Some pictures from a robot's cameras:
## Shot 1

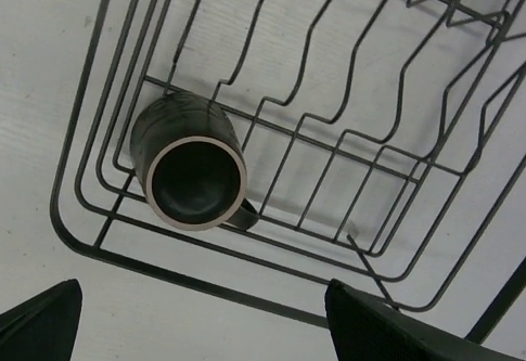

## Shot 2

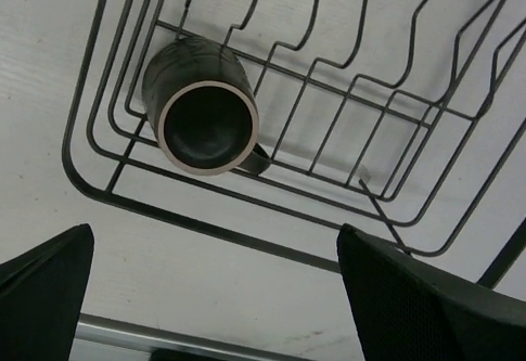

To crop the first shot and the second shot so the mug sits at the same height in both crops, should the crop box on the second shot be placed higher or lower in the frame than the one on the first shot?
higher

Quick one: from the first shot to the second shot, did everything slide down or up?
up

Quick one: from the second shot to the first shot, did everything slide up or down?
down

